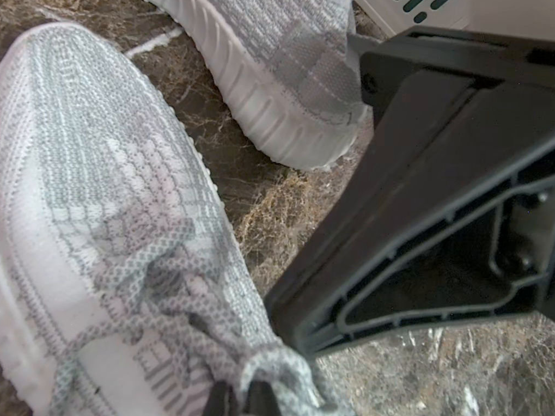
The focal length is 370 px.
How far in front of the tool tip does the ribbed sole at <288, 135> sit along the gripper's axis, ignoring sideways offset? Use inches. roughly 4.6 inches
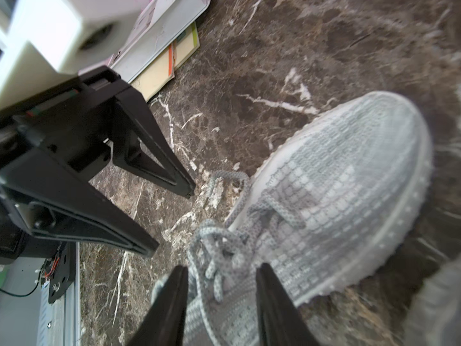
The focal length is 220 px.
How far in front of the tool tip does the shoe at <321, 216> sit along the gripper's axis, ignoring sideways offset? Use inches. roughly 1.2 inches
